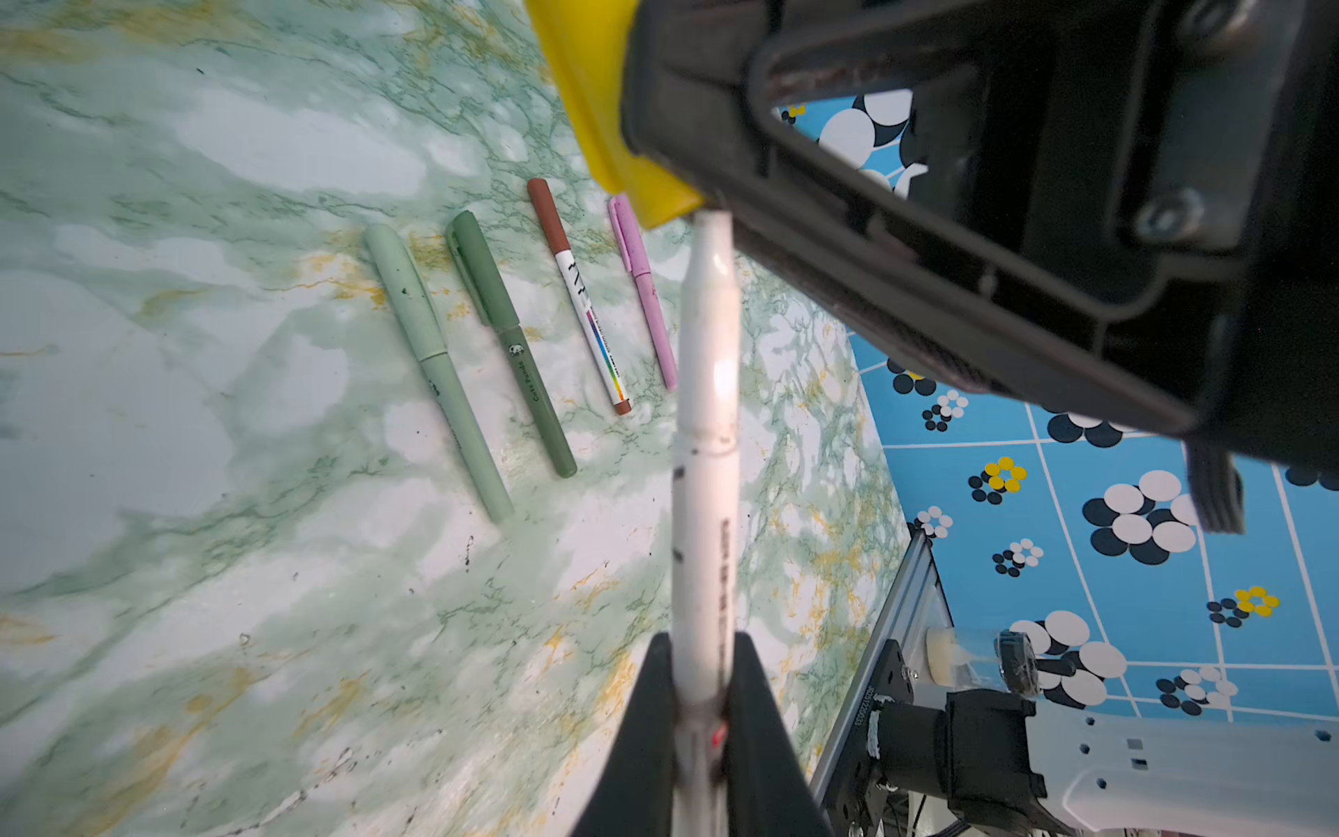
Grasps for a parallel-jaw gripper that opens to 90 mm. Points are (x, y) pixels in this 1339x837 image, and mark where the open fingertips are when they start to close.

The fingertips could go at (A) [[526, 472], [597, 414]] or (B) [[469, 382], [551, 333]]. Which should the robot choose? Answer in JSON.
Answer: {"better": "B", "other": "off_balance"}

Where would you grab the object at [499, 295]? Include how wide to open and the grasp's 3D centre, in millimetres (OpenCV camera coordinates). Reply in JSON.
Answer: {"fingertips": [[486, 363], [536, 346]], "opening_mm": 32, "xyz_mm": [-99, -17, 248]}

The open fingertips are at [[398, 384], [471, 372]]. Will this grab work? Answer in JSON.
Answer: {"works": true}

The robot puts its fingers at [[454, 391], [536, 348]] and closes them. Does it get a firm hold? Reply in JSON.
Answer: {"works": false, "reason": "finger_hits_object"}

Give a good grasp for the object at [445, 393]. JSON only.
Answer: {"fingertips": [[401, 395], [471, 371]]}

